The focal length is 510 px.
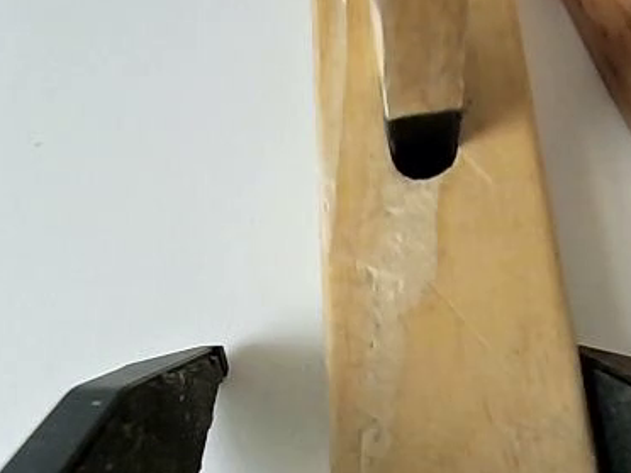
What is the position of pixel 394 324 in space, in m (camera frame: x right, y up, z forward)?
(0.012, -0.013, 0.078)

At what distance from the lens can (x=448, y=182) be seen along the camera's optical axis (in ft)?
0.278

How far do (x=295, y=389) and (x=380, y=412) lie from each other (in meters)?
0.024

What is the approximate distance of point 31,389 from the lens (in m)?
0.094

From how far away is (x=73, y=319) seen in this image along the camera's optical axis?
0.323ft

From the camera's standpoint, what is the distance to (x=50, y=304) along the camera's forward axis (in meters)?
0.100

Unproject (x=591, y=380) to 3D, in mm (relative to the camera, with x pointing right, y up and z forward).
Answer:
(42, -22, 72)

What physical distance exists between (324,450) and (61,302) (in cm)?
5.5

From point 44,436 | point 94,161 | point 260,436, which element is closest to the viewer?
point 44,436

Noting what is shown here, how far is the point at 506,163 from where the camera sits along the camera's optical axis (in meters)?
0.084

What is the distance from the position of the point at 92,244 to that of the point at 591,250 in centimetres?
9.6

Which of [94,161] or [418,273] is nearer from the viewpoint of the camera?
[418,273]

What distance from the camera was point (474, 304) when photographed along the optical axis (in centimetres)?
7.6

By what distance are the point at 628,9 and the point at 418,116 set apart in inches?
2.18

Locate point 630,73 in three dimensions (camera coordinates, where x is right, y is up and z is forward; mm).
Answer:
(62, 32, 103)

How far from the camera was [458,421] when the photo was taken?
0.069 m

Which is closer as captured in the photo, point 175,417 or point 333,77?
point 175,417

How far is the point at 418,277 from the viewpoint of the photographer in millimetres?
80

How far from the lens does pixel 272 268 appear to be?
100 mm

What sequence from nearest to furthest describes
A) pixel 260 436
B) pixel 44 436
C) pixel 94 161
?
1. pixel 44 436
2. pixel 260 436
3. pixel 94 161

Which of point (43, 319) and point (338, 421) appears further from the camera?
point (43, 319)

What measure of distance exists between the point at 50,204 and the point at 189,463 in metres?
0.060

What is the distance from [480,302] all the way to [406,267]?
0.042 feet
